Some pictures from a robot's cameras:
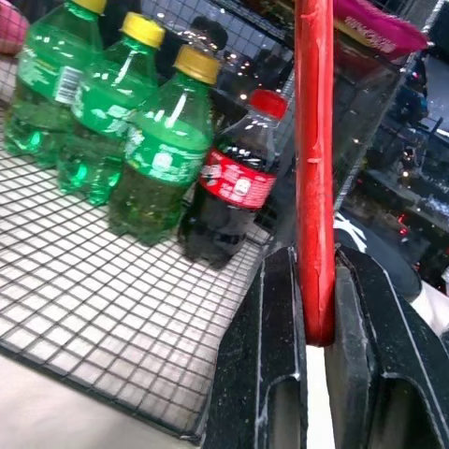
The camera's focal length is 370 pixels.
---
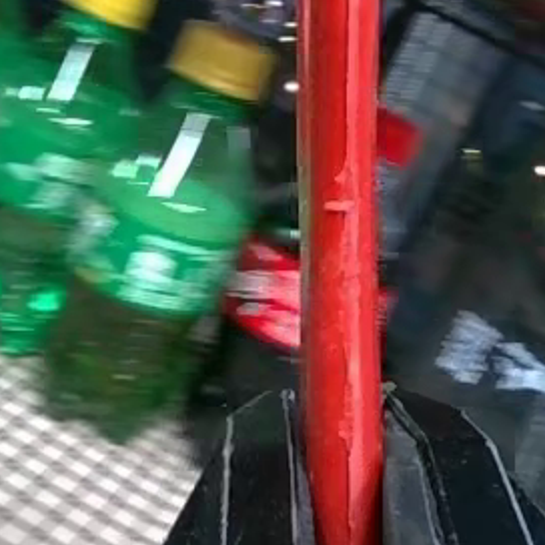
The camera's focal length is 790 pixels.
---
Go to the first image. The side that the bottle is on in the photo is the left.
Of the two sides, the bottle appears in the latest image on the left.
